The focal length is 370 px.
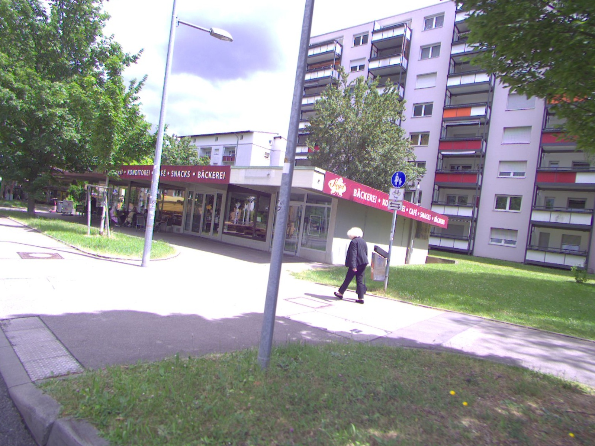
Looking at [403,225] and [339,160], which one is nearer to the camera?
[403,225]

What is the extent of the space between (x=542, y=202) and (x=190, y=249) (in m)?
27.2

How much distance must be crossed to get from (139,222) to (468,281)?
1774 cm

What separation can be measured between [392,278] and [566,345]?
6.21 metres

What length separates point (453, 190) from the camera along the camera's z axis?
3408 centimetres

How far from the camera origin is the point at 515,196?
2978cm

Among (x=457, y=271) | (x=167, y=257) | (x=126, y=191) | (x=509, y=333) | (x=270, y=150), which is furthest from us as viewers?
(x=270, y=150)

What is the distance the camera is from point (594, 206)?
25.2 m

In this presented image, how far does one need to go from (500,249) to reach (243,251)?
23648mm

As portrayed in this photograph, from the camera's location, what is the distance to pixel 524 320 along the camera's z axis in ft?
24.0

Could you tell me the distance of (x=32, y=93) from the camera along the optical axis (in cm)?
1869

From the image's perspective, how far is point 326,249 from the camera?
50.5ft

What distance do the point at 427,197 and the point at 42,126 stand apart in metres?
29.4

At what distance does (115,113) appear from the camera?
43.7 ft

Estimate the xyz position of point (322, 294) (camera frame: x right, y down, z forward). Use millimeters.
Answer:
(604, 1600, 8488)

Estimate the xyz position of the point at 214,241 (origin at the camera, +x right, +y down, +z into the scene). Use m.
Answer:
(-4.37, 0.97, 19.65)

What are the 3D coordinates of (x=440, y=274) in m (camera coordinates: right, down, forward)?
(5.97, 2.07, 14.97)

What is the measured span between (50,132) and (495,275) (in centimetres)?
2360

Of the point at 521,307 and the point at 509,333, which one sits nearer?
the point at 509,333

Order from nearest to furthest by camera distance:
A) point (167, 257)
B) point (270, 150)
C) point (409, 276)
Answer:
point (167, 257), point (409, 276), point (270, 150)

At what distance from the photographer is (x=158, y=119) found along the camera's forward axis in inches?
350

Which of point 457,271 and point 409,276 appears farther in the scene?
point 457,271

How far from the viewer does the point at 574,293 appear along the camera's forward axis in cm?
1274
